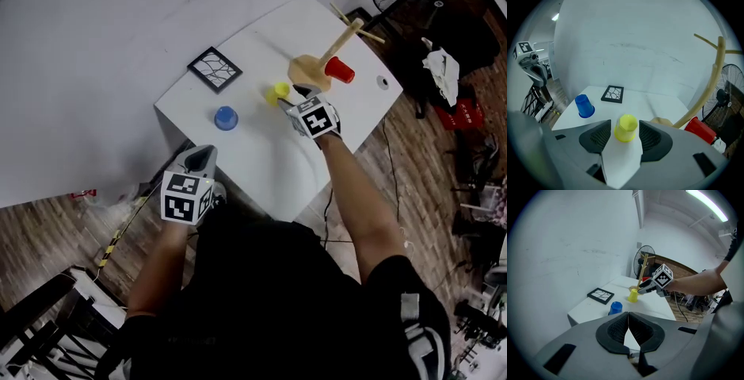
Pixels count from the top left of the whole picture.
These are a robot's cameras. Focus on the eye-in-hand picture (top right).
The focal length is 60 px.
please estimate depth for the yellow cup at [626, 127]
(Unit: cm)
around 12.1 centimeters
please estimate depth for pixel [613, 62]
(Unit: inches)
around 12.4 inches
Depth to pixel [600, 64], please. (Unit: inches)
around 12.6 inches
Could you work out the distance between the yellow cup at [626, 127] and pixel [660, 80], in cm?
around 39.3 centimeters
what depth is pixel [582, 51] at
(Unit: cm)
around 26.3 centimeters
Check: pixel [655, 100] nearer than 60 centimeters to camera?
yes
